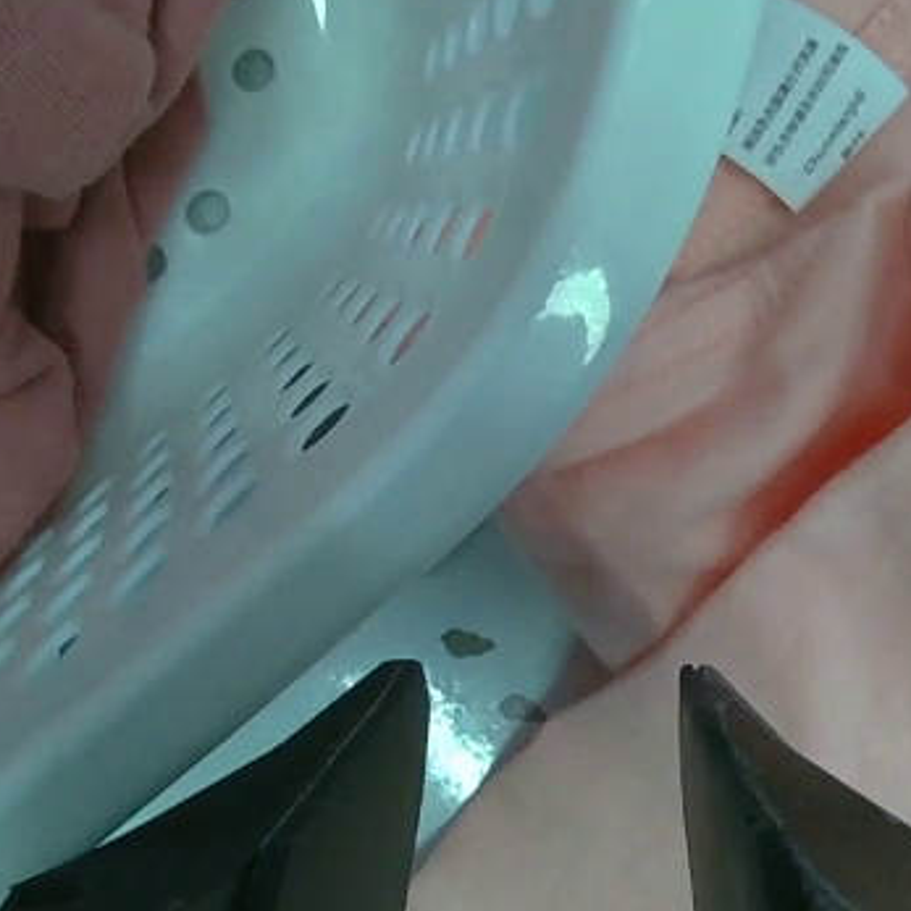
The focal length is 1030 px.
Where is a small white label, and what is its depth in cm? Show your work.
Location: (812, 103)
Endpoints: (743, 172), (848, 31)
Size in the image = √((848 − 743)² + (172 − 31)²) = 176 px
True size ≈ 2.7 cm
Depth = focal length × true size ÷ size in the image = 1030 × 2.7 ÷ 176 = 15.8 cm
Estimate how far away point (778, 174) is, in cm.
16.4
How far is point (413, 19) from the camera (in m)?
0.134
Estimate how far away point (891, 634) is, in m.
0.190
